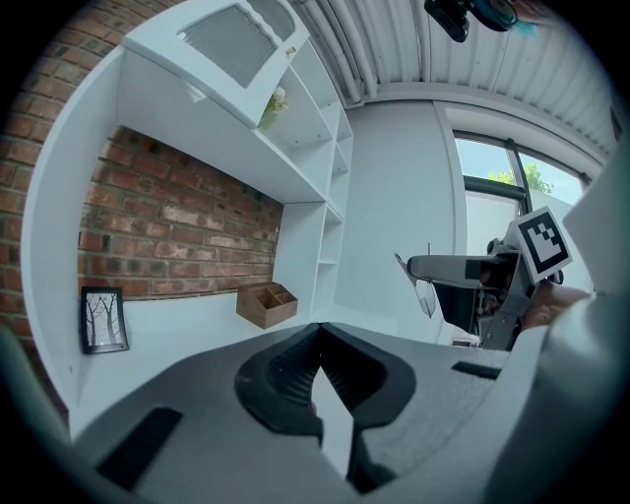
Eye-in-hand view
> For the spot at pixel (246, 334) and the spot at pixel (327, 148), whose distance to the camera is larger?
The spot at pixel (327, 148)
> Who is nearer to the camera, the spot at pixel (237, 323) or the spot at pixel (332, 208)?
The spot at pixel (237, 323)
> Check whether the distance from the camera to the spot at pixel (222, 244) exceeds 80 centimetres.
Nope
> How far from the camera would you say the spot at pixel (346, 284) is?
102.3 centimetres
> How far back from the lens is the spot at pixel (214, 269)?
51.0 centimetres
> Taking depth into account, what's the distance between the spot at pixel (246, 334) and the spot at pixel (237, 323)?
7.7 centimetres
